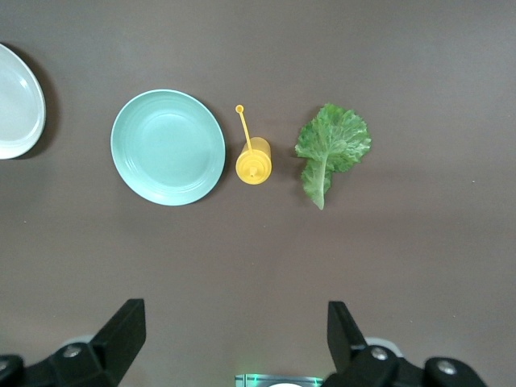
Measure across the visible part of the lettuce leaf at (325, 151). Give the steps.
True size ≈ 14.1 cm
Edges: (302, 180), (355, 114)
Apparent size = √((355 - 302)² + (180 - 114)²) = 85 px
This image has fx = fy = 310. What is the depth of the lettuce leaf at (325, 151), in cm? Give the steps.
Distance from the camera = focal length · true size / apparent size = 310 · 14.1 / 85 = 51.4 cm
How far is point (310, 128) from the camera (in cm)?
53.3
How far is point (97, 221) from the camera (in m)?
0.606
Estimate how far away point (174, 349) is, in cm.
68.3
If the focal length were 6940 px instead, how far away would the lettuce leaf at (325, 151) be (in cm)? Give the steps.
Distance from the camera = focal length · true size / apparent size = 6940 · 14.1 / 85 = 1151.2 cm
